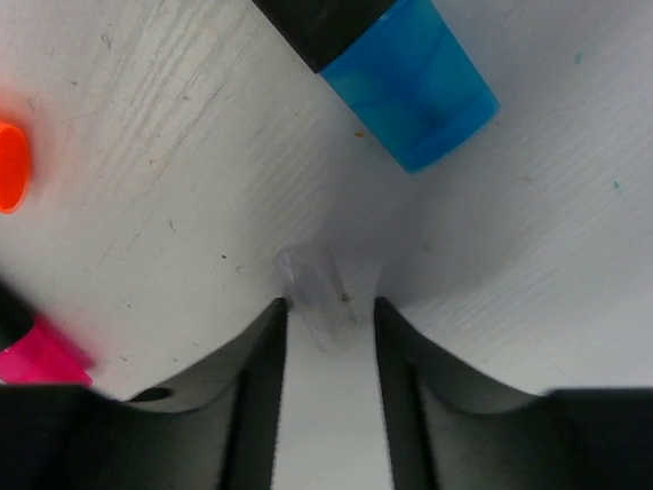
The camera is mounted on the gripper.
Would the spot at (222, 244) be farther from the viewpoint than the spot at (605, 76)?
yes
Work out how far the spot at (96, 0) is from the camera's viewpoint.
0.102 metres
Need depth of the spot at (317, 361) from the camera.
0.168 metres
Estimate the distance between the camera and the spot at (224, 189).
0.128 metres
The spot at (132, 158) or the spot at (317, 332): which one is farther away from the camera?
the spot at (317, 332)
